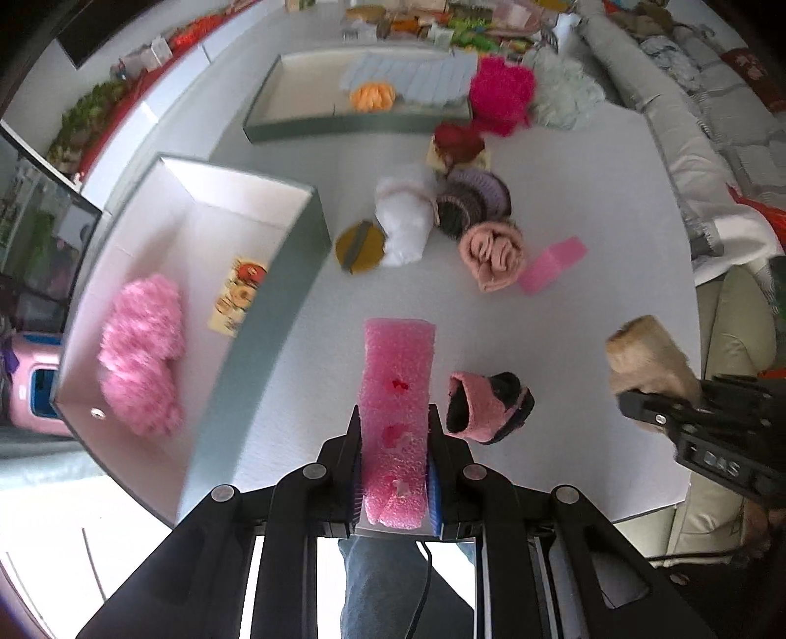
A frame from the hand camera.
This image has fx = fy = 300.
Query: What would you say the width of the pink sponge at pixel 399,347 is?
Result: 2.2 cm
